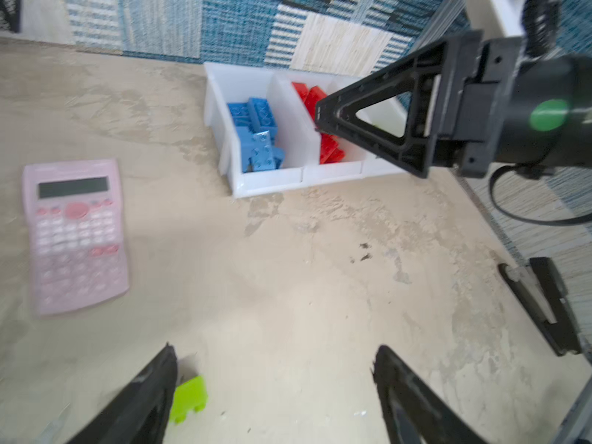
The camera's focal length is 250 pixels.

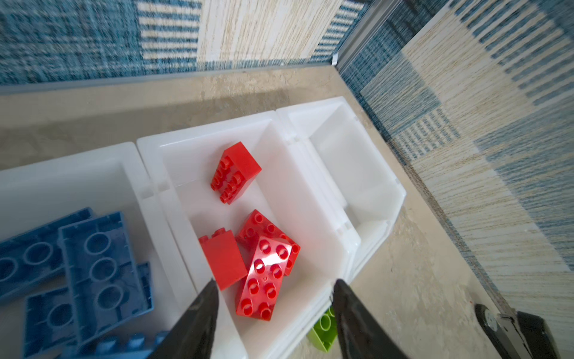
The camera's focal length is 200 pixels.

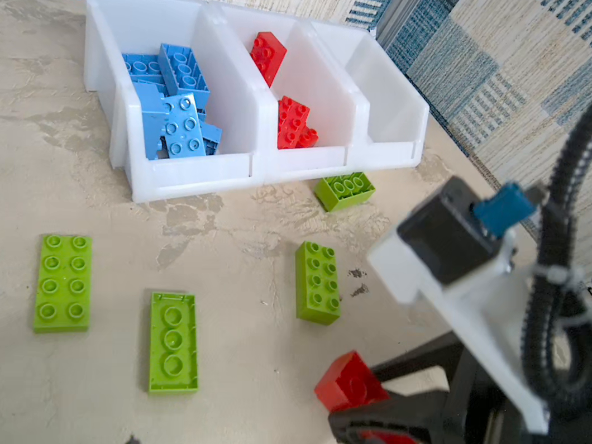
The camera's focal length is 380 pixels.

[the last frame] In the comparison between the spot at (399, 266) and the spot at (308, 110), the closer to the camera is the spot at (399, 266).
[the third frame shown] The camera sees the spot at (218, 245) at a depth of 31.7 cm.
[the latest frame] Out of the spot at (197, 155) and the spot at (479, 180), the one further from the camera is the spot at (479, 180).
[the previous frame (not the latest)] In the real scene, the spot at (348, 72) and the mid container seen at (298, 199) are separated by 43.7 cm, point to point.
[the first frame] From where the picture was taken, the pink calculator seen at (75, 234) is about 23.1 cm away.
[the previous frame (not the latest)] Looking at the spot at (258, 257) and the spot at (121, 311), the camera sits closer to the spot at (121, 311).
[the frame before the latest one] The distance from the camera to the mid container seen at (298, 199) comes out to 19.6 cm.
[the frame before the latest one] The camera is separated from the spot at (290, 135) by 19.6 cm.
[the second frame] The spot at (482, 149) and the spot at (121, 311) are 54.2 cm apart.
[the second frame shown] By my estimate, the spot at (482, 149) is 36.5 cm from the camera.
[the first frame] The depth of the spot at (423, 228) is 48.3 cm.
